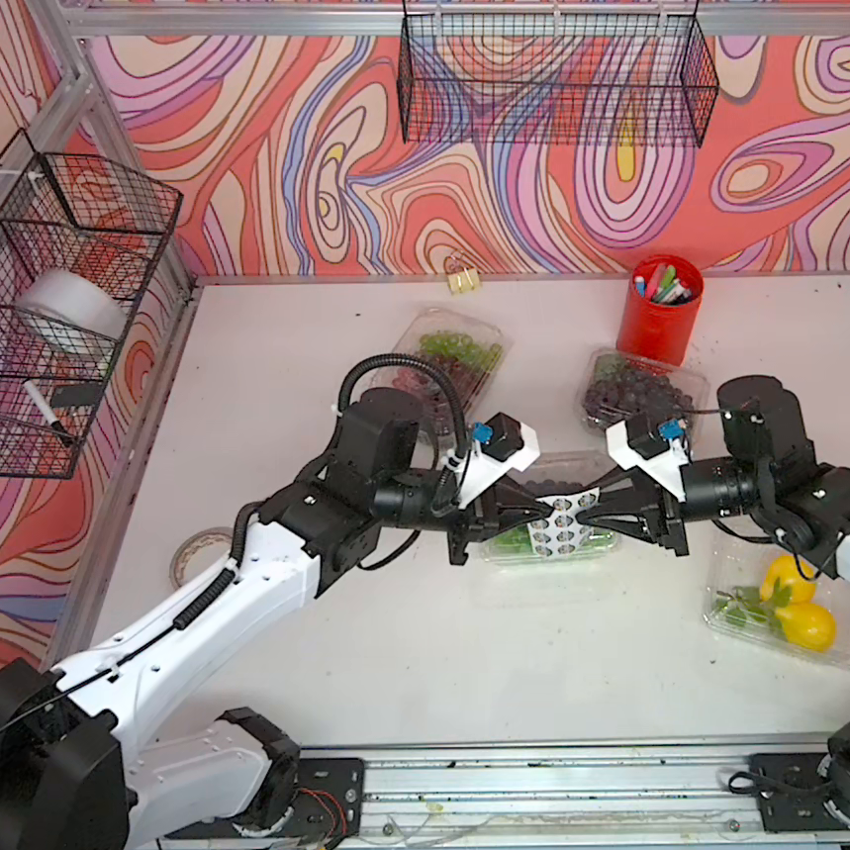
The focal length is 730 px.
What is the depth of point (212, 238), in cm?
120.1
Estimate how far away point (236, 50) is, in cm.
96.0
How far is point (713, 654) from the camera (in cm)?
85.0
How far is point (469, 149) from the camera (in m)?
1.084
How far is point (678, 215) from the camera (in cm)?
117.7
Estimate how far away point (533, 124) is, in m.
1.068
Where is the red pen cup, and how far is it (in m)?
(663, 300), 1.059 m
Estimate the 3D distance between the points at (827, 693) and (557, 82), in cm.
83.0
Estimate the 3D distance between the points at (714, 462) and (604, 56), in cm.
59.0
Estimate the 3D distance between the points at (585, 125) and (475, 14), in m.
0.246
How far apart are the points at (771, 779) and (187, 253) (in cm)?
110.8
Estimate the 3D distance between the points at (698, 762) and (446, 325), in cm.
65.3
